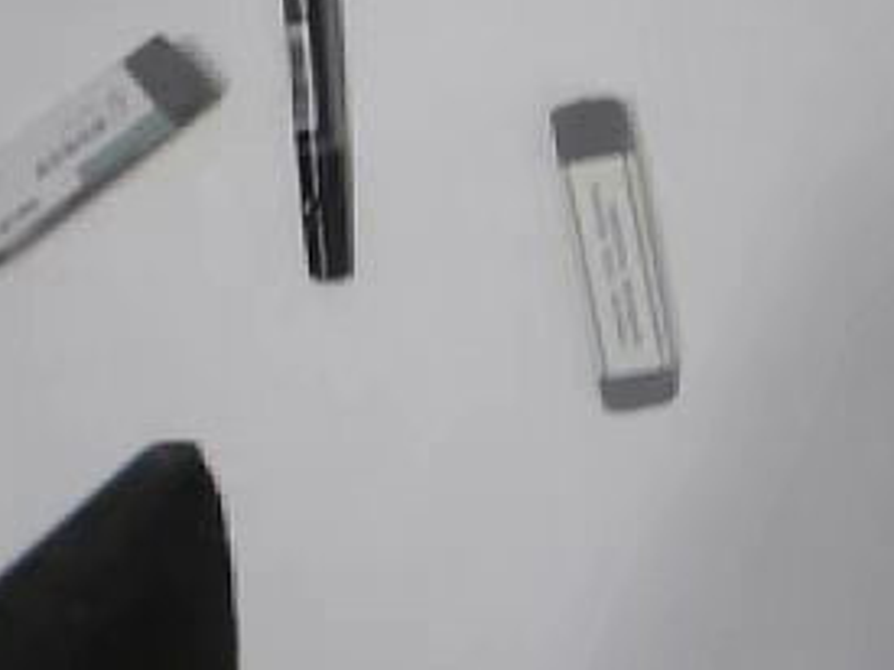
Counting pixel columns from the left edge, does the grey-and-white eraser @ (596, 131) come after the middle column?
yes
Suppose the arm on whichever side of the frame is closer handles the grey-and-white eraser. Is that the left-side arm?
no
